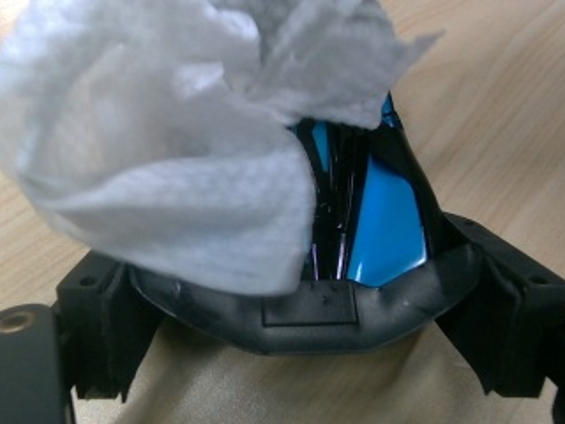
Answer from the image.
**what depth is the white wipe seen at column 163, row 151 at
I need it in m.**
about 0.06 m

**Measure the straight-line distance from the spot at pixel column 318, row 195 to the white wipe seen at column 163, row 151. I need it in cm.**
about 3 cm

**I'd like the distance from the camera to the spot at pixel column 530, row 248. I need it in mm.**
about 118 mm

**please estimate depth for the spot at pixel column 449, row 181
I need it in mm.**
about 128 mm

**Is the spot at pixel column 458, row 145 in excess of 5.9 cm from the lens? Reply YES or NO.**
YES

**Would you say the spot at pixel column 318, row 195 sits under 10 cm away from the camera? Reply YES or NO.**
YES

